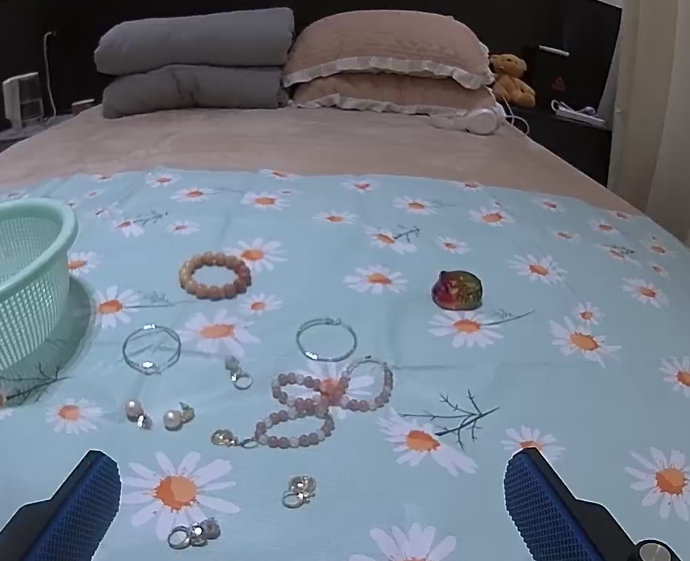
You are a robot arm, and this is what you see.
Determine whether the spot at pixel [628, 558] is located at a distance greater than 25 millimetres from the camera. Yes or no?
Yes.

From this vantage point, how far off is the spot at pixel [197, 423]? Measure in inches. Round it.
11 inches.

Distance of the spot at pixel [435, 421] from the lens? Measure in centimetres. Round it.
29 centimetres.

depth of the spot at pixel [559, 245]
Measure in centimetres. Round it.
54 centimetres.

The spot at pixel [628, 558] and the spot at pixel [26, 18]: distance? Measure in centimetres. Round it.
238 centimetres.

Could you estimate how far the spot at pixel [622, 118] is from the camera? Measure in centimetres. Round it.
142 centimetres.

